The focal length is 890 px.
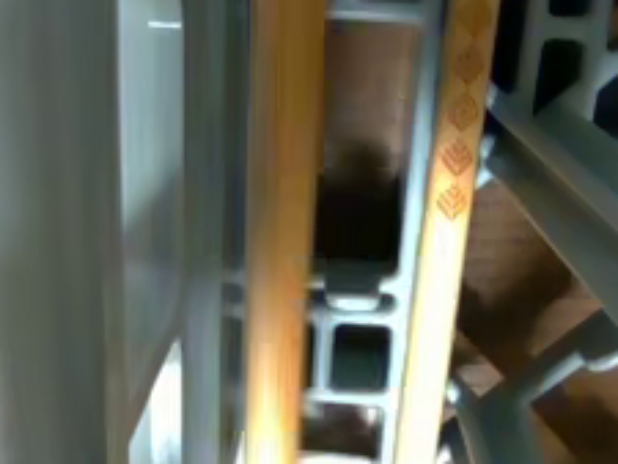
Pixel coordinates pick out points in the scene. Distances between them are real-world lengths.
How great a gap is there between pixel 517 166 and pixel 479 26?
2.1cm

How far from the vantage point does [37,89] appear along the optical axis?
0.062m

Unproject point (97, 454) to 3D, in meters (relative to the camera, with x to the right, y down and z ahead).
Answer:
(-0.017, 0.018, 0.070)

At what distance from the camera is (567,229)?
0.107 meters

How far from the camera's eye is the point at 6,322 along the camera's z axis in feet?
0.216

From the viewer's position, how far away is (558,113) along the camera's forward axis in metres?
0.140

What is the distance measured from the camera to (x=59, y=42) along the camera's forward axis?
6.2 centimetres

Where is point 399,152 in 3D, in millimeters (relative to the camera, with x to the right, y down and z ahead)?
(16, -14, 159)

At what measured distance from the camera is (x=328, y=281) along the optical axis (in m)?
0.156

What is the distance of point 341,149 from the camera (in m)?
0.160

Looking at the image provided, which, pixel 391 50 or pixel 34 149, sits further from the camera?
pixel 391 50

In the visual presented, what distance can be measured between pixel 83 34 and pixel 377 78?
97 millimetres

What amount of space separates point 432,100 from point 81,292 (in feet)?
0.293

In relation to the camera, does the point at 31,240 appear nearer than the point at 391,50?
Yes

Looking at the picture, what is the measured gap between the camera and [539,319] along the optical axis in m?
0.171

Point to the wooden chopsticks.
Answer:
[287,229]
